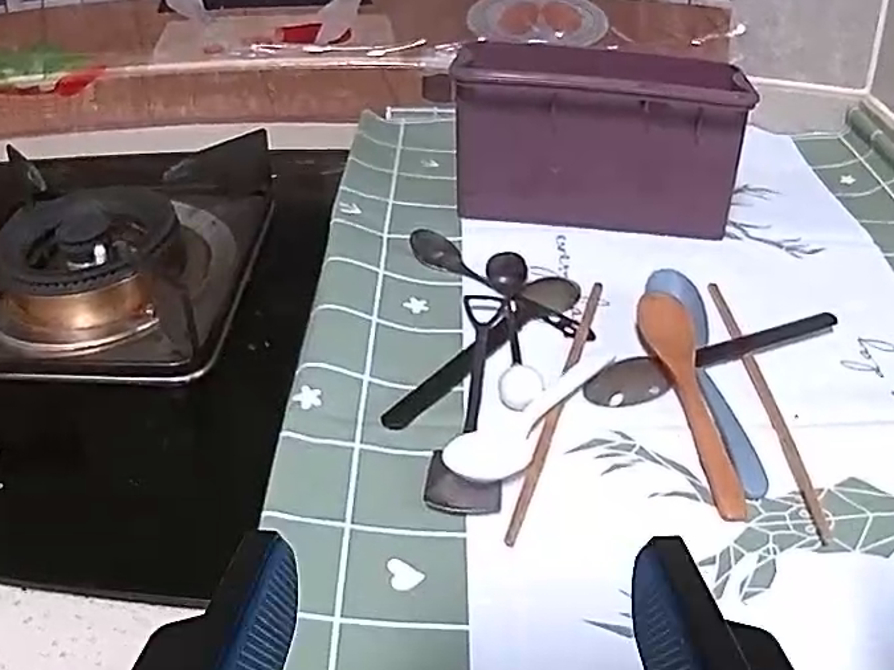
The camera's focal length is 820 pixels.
Question: Which side edge of the image does the wooden spoon seen at x=666, y=331 manage to be nearer to than the gas stove seen at x=33, y=374, right or left?
Answer: right

Question: From the camera's view, does putting your hand on the right side of the wooden spoon seen at x=666, y=331 and pushing move the wooden spoon seen at x=666, y=331 toward the gas stove seen at x=33, y=374?
Answer: yes

